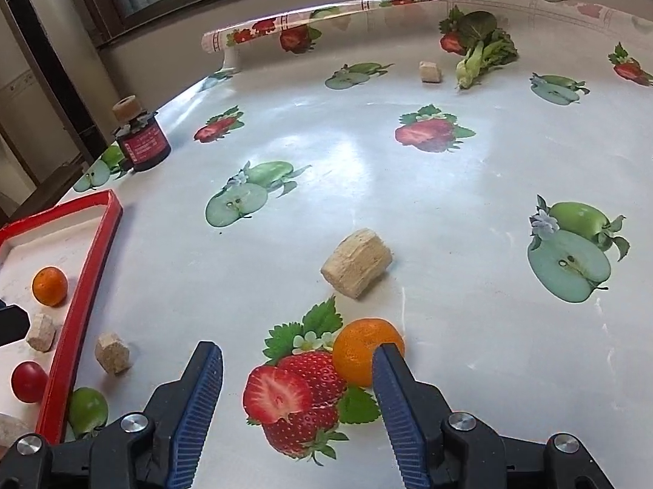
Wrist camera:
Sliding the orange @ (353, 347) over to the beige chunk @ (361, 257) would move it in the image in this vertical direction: up.
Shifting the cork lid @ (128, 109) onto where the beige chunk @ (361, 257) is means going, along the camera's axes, 237 mm right, 174 mm down and 179 mm back.
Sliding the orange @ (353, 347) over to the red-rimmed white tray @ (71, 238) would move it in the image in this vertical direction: up.
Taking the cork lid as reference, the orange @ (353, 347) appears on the right side in the photo.
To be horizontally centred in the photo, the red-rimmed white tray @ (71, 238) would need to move right.
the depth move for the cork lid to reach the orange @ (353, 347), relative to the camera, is closer
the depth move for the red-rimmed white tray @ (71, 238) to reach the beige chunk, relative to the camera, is closer
